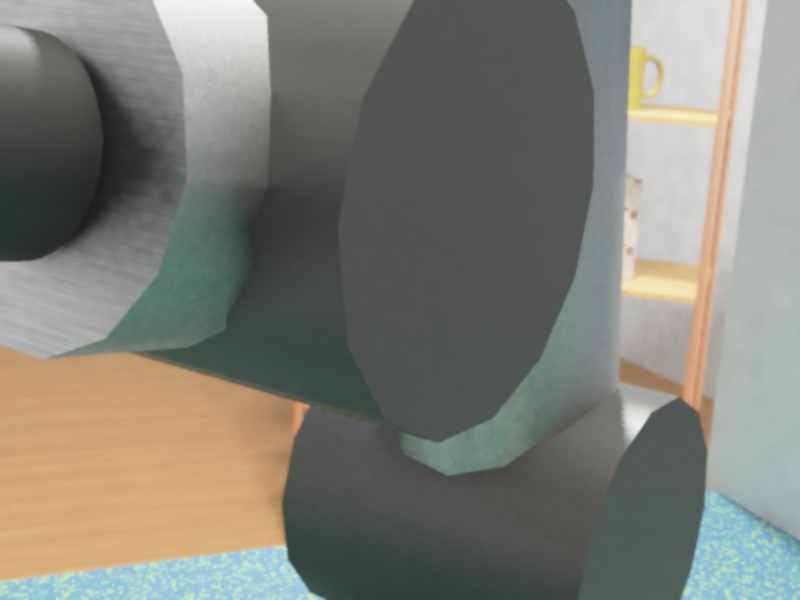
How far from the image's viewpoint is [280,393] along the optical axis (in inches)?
10.53

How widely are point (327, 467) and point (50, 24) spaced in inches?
8.45

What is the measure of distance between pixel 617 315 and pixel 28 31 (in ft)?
0.737

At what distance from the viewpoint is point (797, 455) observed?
68.9 centimetres

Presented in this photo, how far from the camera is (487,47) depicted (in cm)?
24.8

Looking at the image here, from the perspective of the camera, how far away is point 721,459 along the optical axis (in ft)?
2.457

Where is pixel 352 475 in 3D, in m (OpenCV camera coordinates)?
(-0.015, 0.057, 0.404)

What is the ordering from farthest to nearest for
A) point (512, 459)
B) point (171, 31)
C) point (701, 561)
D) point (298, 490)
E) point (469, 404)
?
1. point (701, 561)
2. point (298, 490)
3. point (512, 459)
4. point (469, 404)
5. point (171, 31)

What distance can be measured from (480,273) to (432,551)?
5.91 inches

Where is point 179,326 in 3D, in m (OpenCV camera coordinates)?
(-0.042, 0.005, 0.234)

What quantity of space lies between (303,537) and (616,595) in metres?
0.106

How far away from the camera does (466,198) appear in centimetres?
25.2

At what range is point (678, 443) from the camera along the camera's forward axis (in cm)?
40.7

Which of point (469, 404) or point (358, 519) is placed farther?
point (358, 519)

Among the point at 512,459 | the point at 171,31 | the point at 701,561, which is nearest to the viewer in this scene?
the point at 171,31

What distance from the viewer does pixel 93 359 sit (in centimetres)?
327.5

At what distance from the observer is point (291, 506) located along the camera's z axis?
41.7 cm

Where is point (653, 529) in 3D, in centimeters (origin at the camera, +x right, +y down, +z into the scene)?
(8.2, 7.4, 40.3)

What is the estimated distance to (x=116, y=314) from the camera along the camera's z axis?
22.0 centimetres

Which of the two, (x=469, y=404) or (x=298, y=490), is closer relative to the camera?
(x=469, y=404)

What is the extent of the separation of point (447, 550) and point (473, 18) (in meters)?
0.194

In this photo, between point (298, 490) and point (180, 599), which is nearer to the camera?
point (298, 490)

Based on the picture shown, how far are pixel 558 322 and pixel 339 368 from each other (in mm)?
144
